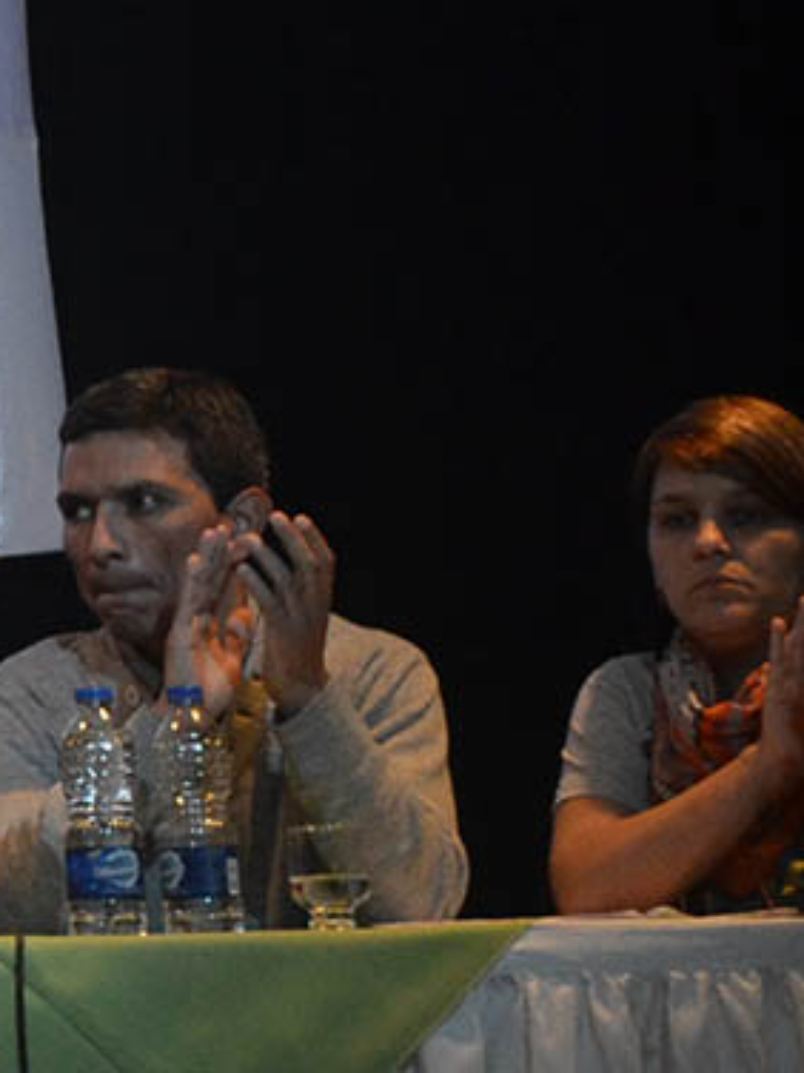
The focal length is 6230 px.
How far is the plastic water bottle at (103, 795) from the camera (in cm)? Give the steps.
Edges: (94, 684), (108, 935)
Real span ≈ 20.7 cm
Apparent span = √((108 - 94)² + (935 - 684)²) = 251 px
Distance from the camera = focal length × real span / apparent span = 6230 × 20.7 / 251 = 513.8 cm
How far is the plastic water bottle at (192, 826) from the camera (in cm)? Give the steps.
Edges: (178, 687), (202, 932)
Real span ≈ 21.0 cm
Apparent span = √((202 - 178)² + (932 - 687)²) = 246 px
Distance from the camera = focal length × real span / apparent span = 6230 × 21.0 / 246 = 531.8 cm
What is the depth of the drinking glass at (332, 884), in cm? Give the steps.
Edges: (318, 826), (318, 930)
Real span ≈ 8.7 cm
Apparent span = 930 - 826 = 104 px
Distance from the camera = focal length × real span / apparent span = 6230 × 8.7 / 104 = 521.2 cm
